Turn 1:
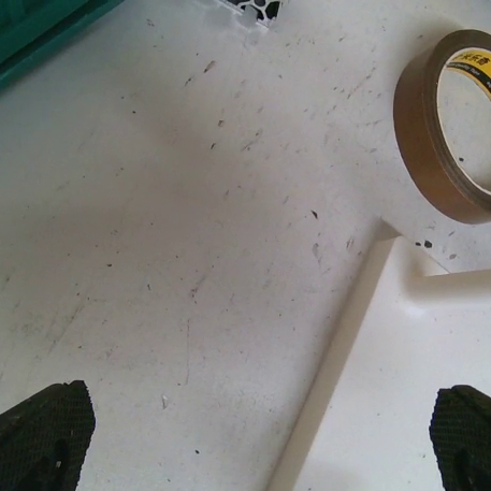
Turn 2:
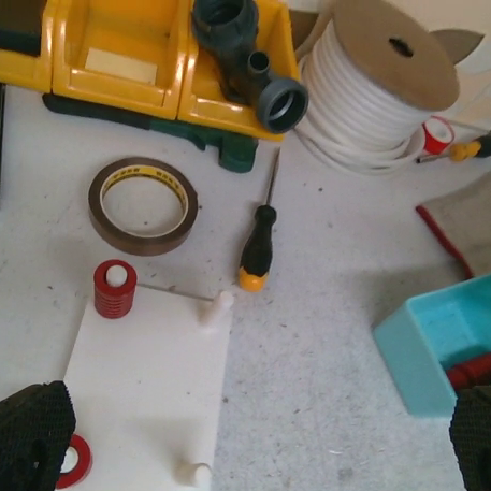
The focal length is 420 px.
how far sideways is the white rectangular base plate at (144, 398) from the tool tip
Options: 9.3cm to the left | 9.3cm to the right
9.3cm to the left
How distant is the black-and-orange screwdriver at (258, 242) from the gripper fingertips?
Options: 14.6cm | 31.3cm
31.3cm
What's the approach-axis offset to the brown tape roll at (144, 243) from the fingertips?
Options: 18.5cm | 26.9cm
26.9cm
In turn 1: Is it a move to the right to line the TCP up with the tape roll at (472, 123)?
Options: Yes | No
Yes
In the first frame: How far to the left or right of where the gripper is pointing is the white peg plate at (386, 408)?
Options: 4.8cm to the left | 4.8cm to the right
4.8cm to the right
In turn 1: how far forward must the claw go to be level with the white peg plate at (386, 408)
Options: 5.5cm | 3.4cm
5.5cm
